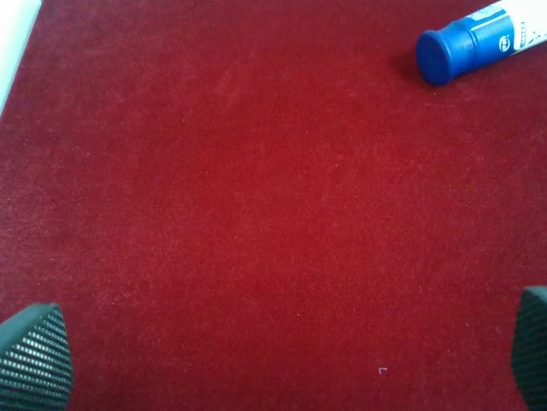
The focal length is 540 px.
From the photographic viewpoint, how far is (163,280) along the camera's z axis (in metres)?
0.393

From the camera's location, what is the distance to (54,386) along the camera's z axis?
0.367 ft

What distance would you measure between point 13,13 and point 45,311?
20.92 inches

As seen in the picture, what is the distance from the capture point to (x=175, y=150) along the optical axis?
0.458 m

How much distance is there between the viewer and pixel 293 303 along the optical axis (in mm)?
379

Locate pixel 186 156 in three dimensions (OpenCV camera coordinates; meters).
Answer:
(-0.073, -0.041, 0.454)

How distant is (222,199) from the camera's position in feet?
1.408

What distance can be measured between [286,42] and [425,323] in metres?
0.299

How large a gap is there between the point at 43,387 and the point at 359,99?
413mm

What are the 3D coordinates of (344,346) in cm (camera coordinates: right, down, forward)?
(4.7, 9.4, 36.1)

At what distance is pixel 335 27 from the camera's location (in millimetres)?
532

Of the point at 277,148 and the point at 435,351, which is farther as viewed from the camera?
the point at 277,148

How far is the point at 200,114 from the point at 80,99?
11.3 centimetres

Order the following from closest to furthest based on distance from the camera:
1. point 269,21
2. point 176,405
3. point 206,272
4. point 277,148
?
point 176,405
point 206,272
point 277,148
point 269,21

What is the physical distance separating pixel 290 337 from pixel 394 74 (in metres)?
0.265

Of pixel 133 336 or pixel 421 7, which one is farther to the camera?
pixel 421 7

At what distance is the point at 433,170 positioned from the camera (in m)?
0.435

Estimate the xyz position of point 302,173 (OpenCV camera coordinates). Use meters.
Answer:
(0.024, -0.026, 0.440)

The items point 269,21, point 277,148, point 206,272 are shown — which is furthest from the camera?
point 269,21

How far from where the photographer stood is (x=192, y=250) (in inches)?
15.95

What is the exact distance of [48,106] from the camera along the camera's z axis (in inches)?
19.37

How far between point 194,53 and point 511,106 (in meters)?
0.291

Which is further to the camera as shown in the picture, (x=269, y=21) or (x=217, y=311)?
(x=269, y=21)
